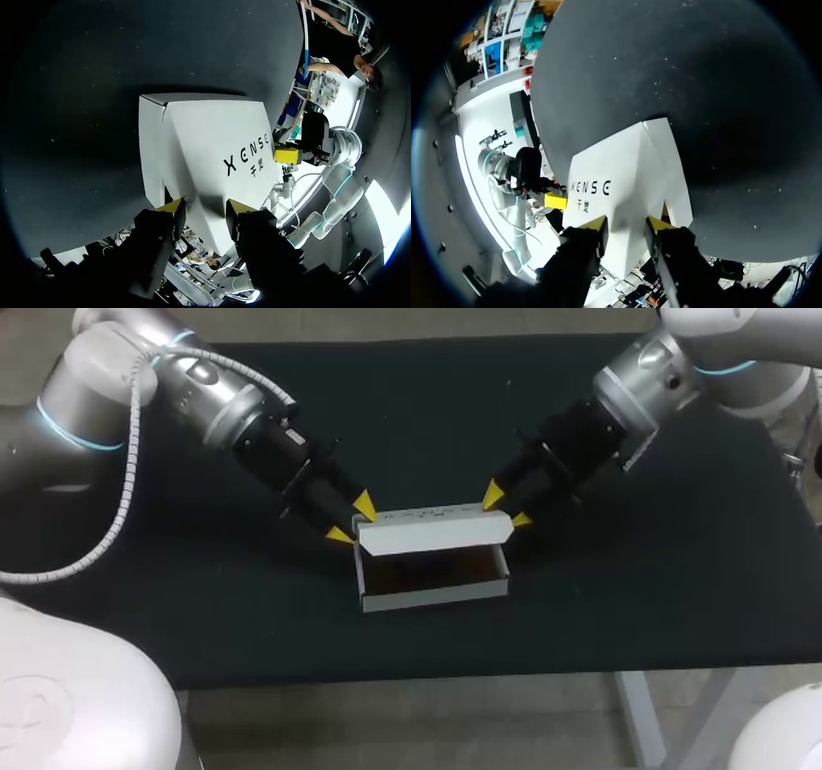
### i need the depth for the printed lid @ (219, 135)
12.0 cm.

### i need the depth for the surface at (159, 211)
8.2 cm.

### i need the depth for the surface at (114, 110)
9.1 cm.

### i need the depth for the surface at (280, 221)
123.0 cm.

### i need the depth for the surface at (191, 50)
11.0 cm.

